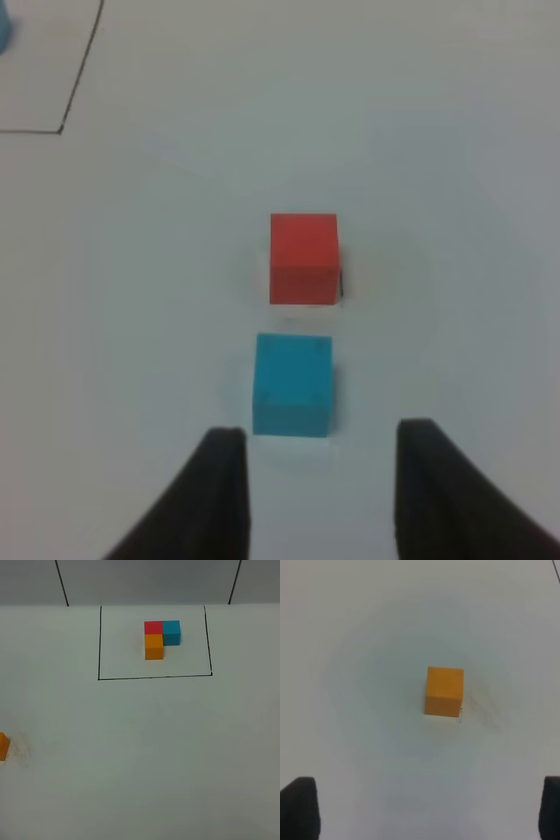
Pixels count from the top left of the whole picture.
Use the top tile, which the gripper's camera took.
Measured from the camera, is the point at [520, 296] farther than the blue cube seen at [293, 384]?
[A] Yes
[B] No
A

Between the point at [332, 77] and the red cube seen at [303, 257], what's closest to the camera?
[A] the point at [332, 77]
[B] the red cube seen at [303, 257]
B

how far is it the blue cube seen at [293, 384] to the red cube seen at [303, 257]
[A] 18.2cm
[B] 8.5cm
B

What distance is there between the point at [520, 296] and the point at [189, 56]?
[A] 36.2cm
[B] 17.1cm
[C] 8.0cm
A

